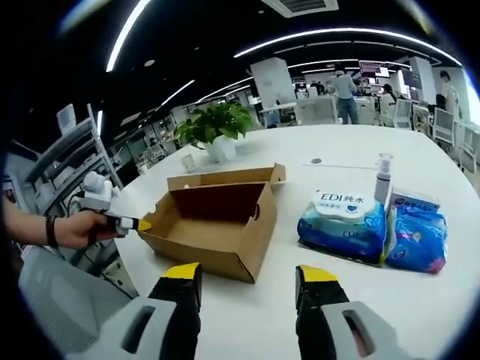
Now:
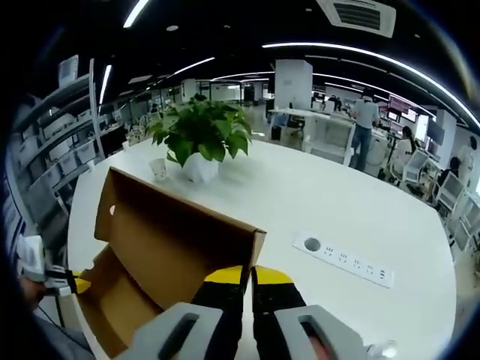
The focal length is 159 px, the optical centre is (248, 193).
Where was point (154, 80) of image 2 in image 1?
[144, 116]
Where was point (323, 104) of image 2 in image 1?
[307, 92]
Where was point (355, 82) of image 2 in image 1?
[328, 61]
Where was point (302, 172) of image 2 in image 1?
[298, 135]
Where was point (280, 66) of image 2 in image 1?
[256, 69]
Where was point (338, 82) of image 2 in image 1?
[313, 67]
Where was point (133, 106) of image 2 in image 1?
[131, 146]
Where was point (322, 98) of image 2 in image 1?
[304, 87]
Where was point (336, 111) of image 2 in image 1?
[320, 95]
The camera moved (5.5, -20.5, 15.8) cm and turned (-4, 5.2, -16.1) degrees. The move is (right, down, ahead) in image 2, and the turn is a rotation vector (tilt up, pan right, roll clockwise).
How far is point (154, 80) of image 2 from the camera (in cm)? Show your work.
Same point in image 1: (144, 116)
Lens distortion: too large to triangulate
Depth by eye ≈ 386.0 cm
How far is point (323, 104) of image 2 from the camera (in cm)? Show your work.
Same point in image 1: (307, 92)
Lens distortion: too large to triangulate
Depth by eye ≈ 412.4 cm
